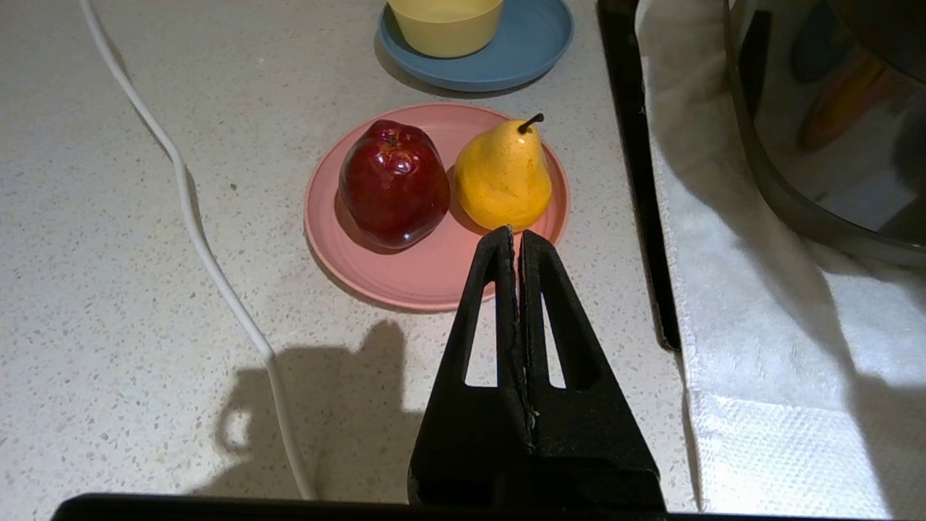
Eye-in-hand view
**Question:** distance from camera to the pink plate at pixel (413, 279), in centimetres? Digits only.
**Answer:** 32.0

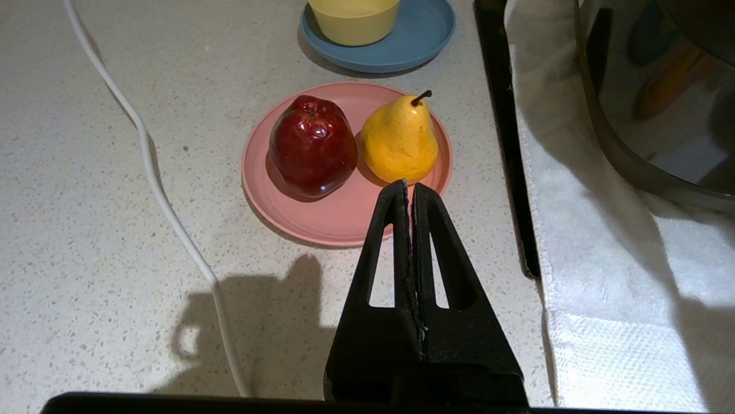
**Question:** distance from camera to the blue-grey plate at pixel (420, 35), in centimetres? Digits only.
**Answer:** 47.4

